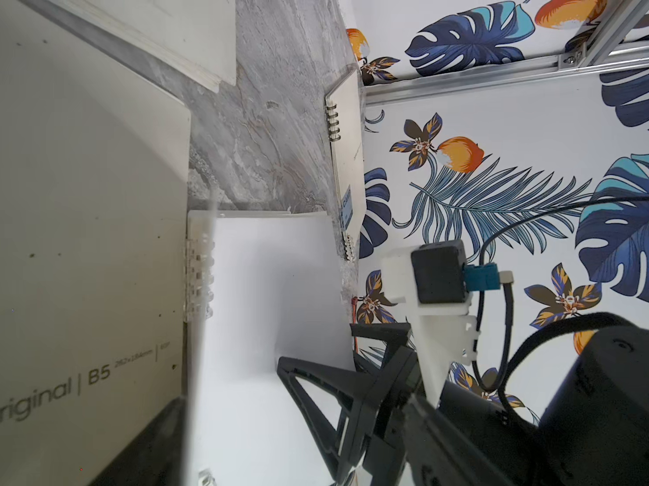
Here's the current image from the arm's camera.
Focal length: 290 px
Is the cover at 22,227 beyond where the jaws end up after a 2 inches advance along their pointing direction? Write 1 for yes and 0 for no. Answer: 0
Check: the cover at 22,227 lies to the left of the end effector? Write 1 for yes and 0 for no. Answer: 1
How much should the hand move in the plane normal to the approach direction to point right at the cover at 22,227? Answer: left by 3.8 inches / up by 1.9 inches
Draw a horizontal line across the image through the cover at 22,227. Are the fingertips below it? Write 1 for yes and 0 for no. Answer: 1
